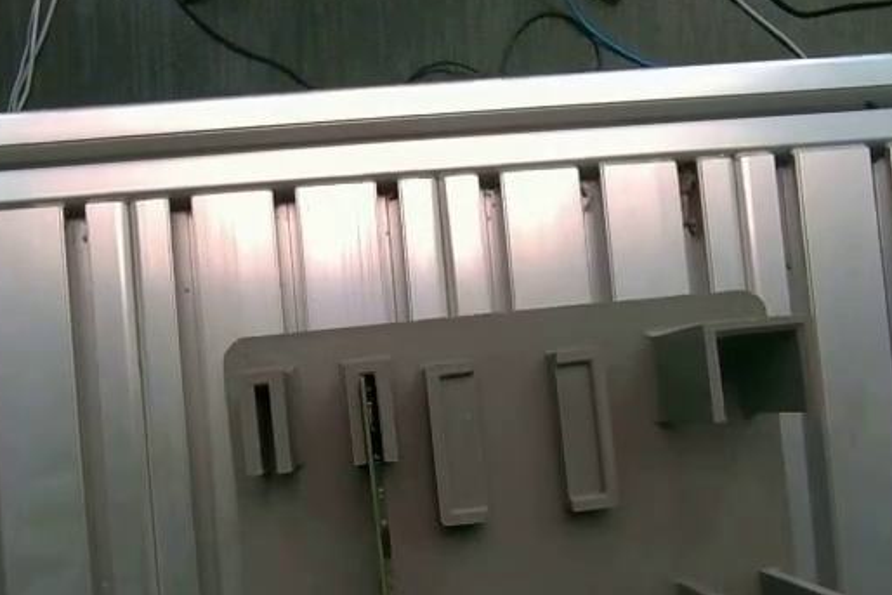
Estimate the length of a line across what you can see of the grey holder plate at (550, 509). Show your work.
Actual size: about 20.6 cm
Edge pixels: (242, 576), (786, 525)
Size in pixels = sqrt((786 - 242)^2 + (576 - 525)^2) = 546 px
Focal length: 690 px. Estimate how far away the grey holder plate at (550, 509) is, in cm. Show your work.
Depth = focal length * actual size / size in pixels = 690 * 20.6 / 546 = 26.0 cm
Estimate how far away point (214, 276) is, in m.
0.262
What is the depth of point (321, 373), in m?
0.254
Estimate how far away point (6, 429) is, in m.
0.256
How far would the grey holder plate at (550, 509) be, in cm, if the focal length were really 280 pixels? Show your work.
Depth = focal length * actual size / size in pixels = 280 * 20.6 / 546 = 10.6 cm
